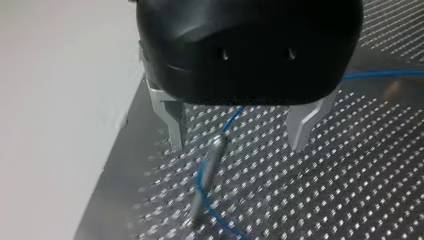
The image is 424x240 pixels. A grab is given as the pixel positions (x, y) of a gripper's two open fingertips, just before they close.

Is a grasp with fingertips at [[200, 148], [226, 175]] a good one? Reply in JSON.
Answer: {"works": true}

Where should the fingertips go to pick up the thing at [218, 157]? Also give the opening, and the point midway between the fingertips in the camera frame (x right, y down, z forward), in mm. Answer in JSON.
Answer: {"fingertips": [[191, 156], [233, 170]], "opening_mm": 33, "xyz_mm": [-2, 26, 229]}

